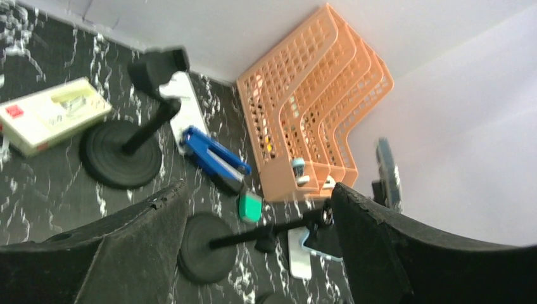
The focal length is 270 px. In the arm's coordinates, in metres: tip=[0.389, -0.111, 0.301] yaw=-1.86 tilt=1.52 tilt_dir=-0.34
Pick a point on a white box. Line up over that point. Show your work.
White box: at (50, 114)
Spot straight below the gripper: (84, 271)
Gap right in the image ≈ -0.104 m
Gap up in the image ≈ 0.154 m
Image right, in the arm's axes = (cos(yaw), sin(yaw)) = (cos(-1.86), sin(-1.86)) = (-0.285, -0.958)
Image up, in the arm's axes = (-sin(yaw), cos(yaw)) = (0.958, -0.285)
Move = gap right × image right + gap up × image up = -0.104 × (-0.285, -0.958) + 0.154 × (0.958, -0.285) = (0.177, 0.056) m
Goal = tip + move = (0.389, -0.111) + (0.177, 0.056) = (0.566, -0.055) m
Distance to move = √(0.177² + 0.056²) = 0.186 m
Lined up before the move (within 0.02 m)? 0.186 ≥ 0.02, so no
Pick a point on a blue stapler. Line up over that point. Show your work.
Blue stapler: at (215, 159)
Spot straight below the gripper: (84, 271)
Gap right in the image ≈ 0.138 m
Gap up in the image ≈ 0.211 m
Image right, in the arm's axes = (cos(yaw), sin(yaw)) = (cos(-1.86), sin(-1.86)) = (-0.285, -0.958)
Image up, in the arm's axes = (-sin(yaw), cos(yaw)) = (0.958, -0.285)
Move = gap right × image right + gap up × image up = 0.138 × (-0.285, -0.958) + 0.211 × (0.958, -0.285) = (0.163, -0.192) m
Goal = tip + move = (0.389, -0.111) + (0.163, -0.192) = (0.552, -0.303) m
Distance to move = √(0.163² + (-0.192)²) = 0.252 m
Lined up before the move (within 0.02 m)? 0.252 ≥ 0.02, so no
